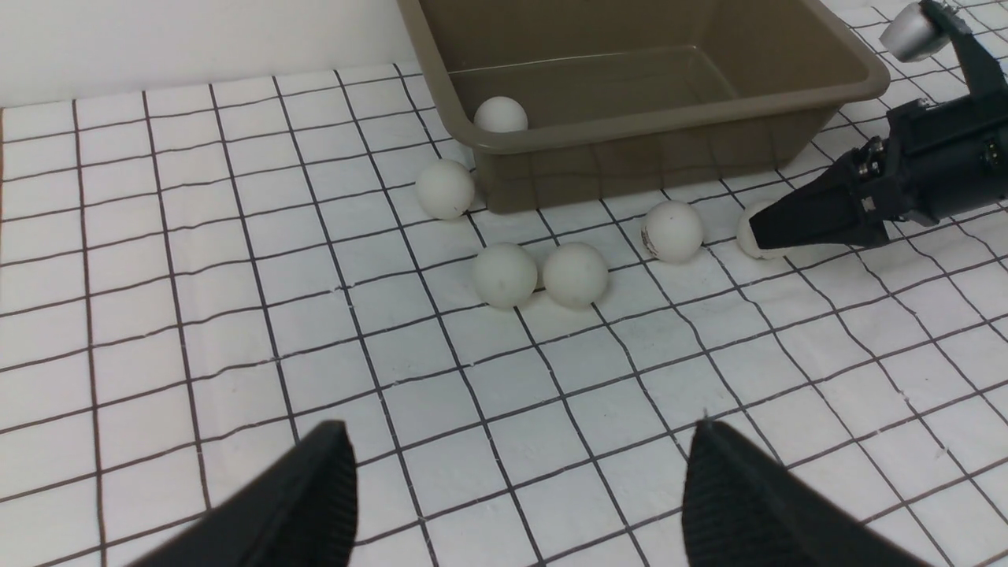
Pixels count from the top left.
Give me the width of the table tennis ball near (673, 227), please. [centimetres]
3.9 centimetres
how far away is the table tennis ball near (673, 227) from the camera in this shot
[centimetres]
45.4 centimetres
